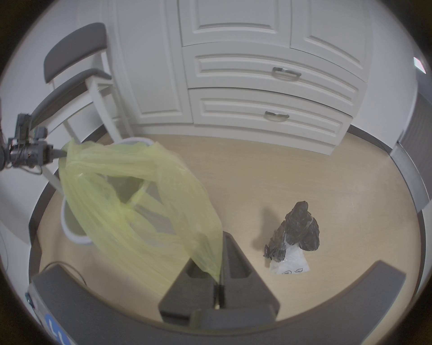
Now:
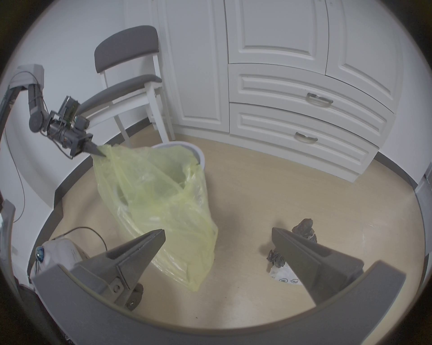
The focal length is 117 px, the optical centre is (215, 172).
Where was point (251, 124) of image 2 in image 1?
[216, 109]
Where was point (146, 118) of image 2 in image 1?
[104, 124]
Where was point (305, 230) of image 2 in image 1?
[301, 215]
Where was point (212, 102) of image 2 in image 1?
[169, 92]
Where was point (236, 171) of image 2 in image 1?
[207, 163]
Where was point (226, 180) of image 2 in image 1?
[198, 176]
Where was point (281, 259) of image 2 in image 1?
[279, 253]
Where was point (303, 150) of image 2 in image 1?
[274, 129]
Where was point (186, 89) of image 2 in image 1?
[140, 82]
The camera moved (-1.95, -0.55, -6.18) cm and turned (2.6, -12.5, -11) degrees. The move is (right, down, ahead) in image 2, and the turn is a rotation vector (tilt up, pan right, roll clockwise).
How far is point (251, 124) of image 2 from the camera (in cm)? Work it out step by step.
In image 1: (216, 109)
Lens distortion: too large to triangulate
Estimated depth ≈ 55.5 cm
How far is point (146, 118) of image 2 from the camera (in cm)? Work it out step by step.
In image 1: (104, 124)
Lens distortion: too large to triangulate
Estimated depth ≈ 109.0 cm
